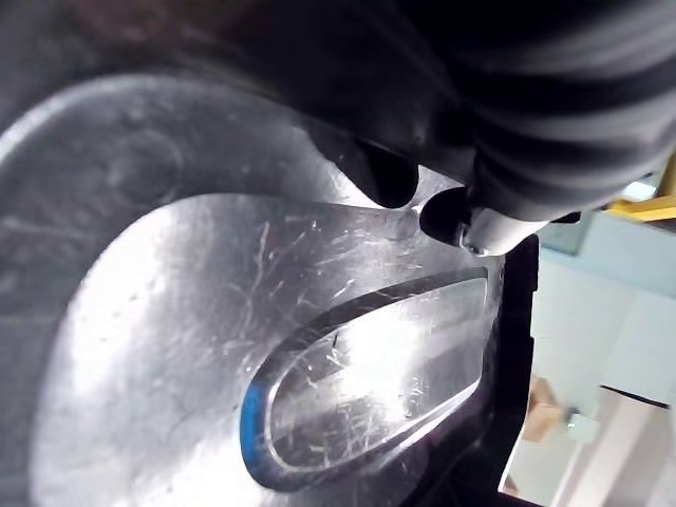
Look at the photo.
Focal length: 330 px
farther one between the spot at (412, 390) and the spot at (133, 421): The spot at (412, 390).
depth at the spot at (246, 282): 7.2 cm.
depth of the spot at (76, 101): 4.7 cm.
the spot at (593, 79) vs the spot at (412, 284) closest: The spot at (593, 79).
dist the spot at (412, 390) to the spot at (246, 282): 9.2 cm.
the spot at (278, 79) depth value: 6.4 cm.
